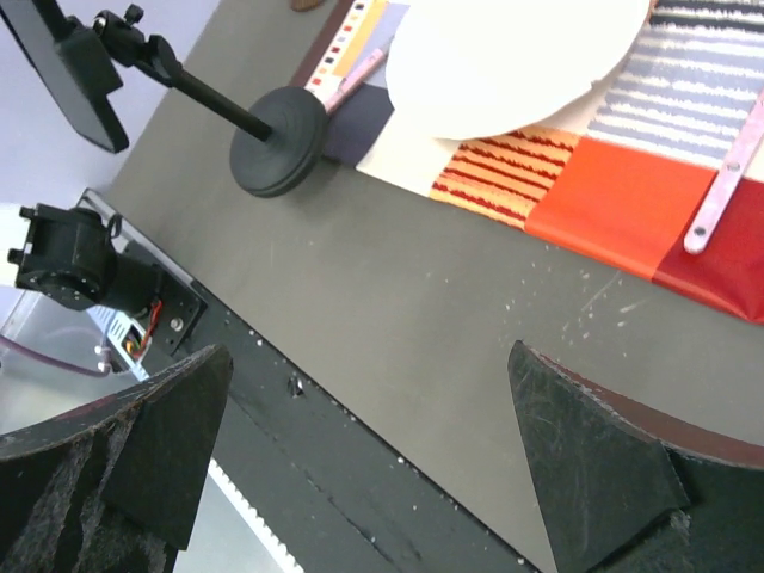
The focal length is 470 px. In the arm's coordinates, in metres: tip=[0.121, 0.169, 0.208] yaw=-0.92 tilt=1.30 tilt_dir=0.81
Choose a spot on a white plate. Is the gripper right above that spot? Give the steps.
White plate: at (481, 68)
Where the gripper would land: (523, 419)
Offset right in the image ≈ 0.003 m
Offset up in the image ≈ 0.288 m
Image right, in the arm's axes = (cos(yaw), sin(yaw)) = (cos(-0.92), sin(-0.92)) = (0.606, -0.796)
Image up, in the arm's axes = (-sin(yaw), cos(yaw)) = (0.796, 0.606)
Move = offset right × image right + offset up × image up = 0.003 × (0.606, -0.796) + 0.288 × (0.796, 0.606) = (0.231, 0.172) m
Goal = tip + move = (0.121, 0.169) + (0.231, 0.172) = (0.352, 0.341) m
Distance to move = √(0.231² + 0.172²) = 0.288 m
Lined up (within 0.02 m)? 0.288 ≥ 0.02, so no
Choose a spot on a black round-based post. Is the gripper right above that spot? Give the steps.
Black round-based post: at (269, 167)
Where the gripper would land: (523, 419)
Offset right in the image ≈ -0.193 m
Offset up in the image ≈ 0.231 m
Image right, in the arm's axes = (cos(yaw), sin(yaw)) = (cos(-0.92), sin(-0.92)) = (0.606, -0.796)
Image up, in the arm's axes = (-sin(yaw), cos(yaw)) = (0.796, 0.606)
Move = offset right × image right + offset up × image up = -0.193 × (0.606, -0.796) + 0.231 × (0.796, 0.606) = (0.067, 0.294) m
Goal = tip + move = (0.121, 0.169) + (0.067, 0.294) = (0.188, 0.463) m
Distance to move = √(0.067² + 0.294²) = 0.302 m
Lined up (within 0.02 m)? 0.302 ≥ 0.02, so no
